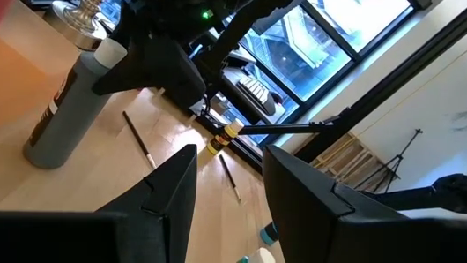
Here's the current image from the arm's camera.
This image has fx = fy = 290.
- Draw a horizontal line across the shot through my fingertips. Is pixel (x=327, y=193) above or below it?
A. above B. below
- B
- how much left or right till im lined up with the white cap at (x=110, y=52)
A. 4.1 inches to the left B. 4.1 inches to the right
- A
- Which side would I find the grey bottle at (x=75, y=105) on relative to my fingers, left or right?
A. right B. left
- B
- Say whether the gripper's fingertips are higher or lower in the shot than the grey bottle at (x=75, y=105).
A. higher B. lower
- B
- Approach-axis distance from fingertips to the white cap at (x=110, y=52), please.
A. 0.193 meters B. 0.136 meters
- A
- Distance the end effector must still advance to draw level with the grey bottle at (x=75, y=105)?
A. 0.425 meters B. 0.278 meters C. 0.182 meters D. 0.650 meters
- C
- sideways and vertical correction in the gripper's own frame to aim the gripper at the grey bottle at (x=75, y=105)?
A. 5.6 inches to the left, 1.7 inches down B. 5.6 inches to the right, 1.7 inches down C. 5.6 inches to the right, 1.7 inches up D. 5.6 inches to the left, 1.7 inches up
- A
